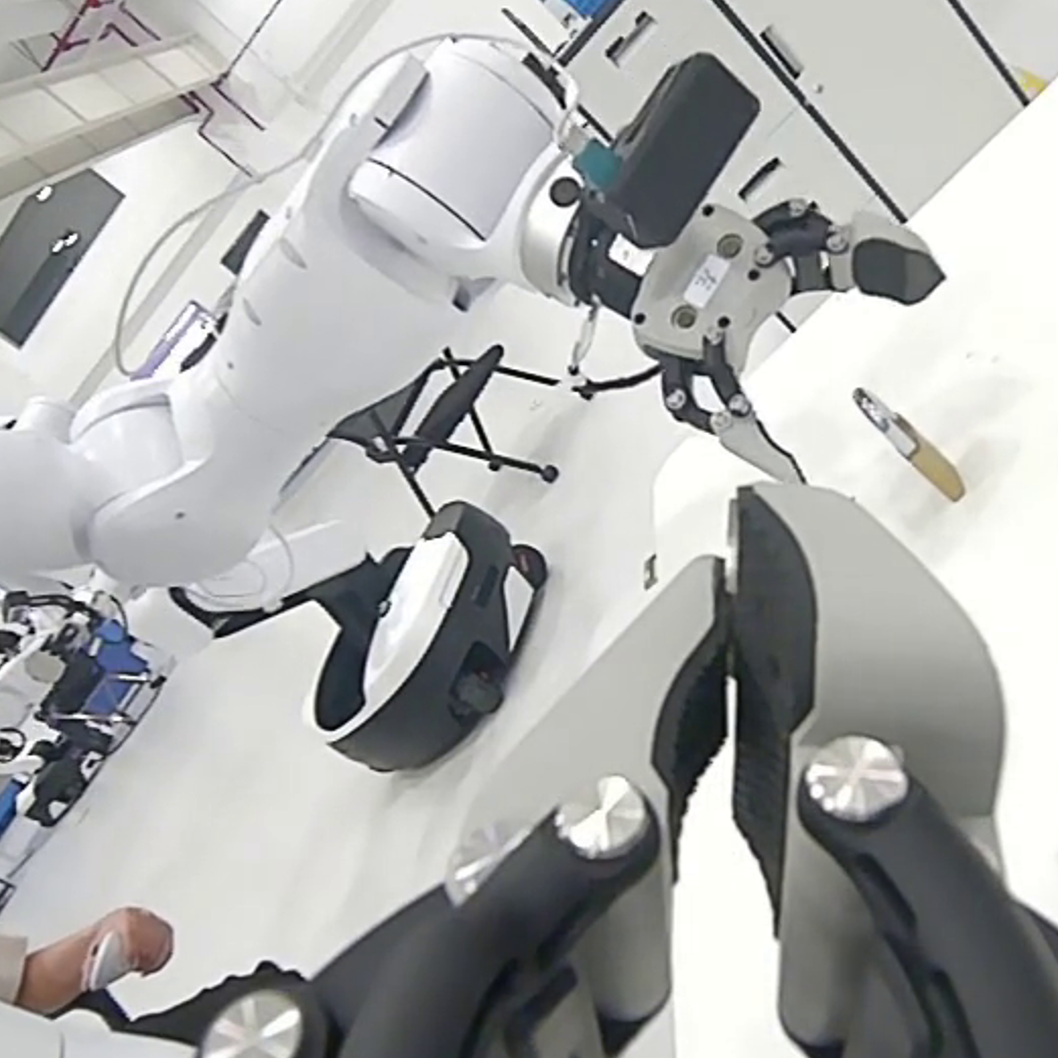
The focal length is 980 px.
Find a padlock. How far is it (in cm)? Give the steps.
Pixel: (918, 453)
Edge pixels: (859, 391), (964, 496)
Apparent size = √((964 - 859)² + (496 - 391)²) = 148 px
True size ≈ 6.8 cm
Distance = focal length × true size / apparent size = 980 × 6.8 / 148 = 45.0 cm
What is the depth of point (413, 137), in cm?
46.2
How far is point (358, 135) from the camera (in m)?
0.467
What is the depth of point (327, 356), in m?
0.515
